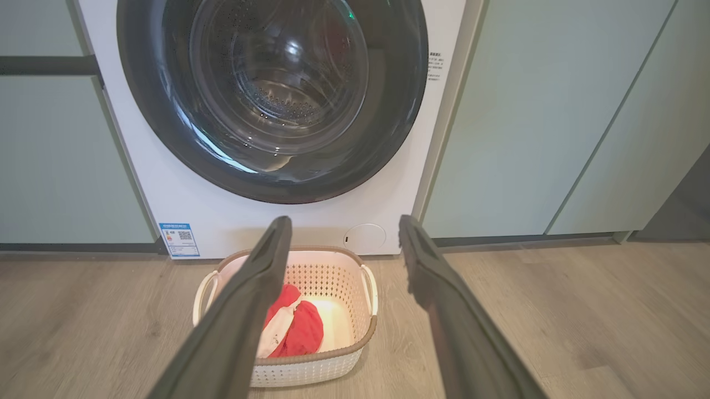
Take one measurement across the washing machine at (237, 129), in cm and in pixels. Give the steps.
Real size: about 59.5 cm
Edge pixels: (118, 129), (432, 129)
Size in pixels = 432 - 118 = 314 px
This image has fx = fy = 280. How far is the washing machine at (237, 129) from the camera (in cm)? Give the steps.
Depth = focal length * real size / size in pixels = 280 * 59.5 / 314 = 53.1 cm
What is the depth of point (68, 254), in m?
0.698
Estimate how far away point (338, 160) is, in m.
0.542
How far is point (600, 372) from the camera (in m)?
0.554
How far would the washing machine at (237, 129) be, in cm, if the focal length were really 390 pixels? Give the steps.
Depth = focal length * real size / size in pixels = 390 * 59.5 / 314 = 73.9 cm
